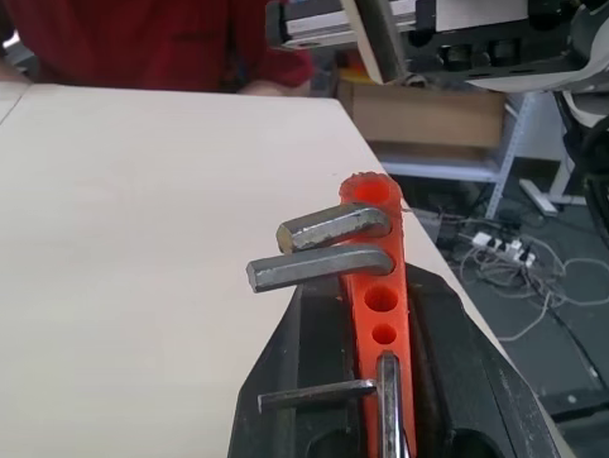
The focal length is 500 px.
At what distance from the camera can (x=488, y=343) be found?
2.76 inches

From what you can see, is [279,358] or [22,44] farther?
[22,44]

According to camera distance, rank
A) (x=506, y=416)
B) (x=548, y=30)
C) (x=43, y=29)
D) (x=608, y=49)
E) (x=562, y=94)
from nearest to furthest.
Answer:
(x=506, y=416)
(x=548, y=30)
(x=608, y=49)
(x=562, y=94)
(x=43, y=29)

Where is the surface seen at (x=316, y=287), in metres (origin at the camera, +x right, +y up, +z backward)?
(0.002, -0.010, -0.082)

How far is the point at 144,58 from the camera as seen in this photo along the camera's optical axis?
0.816 m

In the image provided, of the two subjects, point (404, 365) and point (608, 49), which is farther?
point (608, 49)

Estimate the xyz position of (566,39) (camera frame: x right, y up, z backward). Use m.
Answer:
(0.053, 0.039, -0.100)

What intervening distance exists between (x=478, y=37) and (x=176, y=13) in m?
0.779

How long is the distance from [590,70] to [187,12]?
0.735 meters

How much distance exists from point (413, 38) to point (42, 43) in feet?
2.841

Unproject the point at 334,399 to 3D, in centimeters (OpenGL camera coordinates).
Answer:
(0.4, -2.1, -6.0)

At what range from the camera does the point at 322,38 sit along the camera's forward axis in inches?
4.91

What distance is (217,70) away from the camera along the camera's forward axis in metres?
0.850

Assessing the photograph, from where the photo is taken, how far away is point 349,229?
74 mm

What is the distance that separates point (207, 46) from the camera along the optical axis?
2.704 ft

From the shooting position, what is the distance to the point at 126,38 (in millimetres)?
797

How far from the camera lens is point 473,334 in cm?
7.1

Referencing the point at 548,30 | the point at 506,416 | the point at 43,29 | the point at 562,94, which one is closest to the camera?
the point at 506,416

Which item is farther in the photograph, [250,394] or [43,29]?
[43,29]

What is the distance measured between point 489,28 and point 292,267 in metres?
0.072

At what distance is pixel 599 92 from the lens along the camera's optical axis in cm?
22.1

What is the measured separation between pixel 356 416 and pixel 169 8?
837mm
